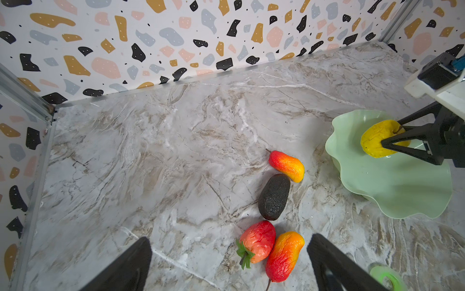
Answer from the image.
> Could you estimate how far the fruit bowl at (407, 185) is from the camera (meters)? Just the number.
0.338
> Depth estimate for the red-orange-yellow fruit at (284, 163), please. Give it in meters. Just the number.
0.341
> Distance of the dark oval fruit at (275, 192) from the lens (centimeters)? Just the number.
30.0
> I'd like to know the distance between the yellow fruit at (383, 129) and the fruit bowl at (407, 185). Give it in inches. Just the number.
5.0
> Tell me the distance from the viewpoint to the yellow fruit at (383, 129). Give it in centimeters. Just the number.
32.1
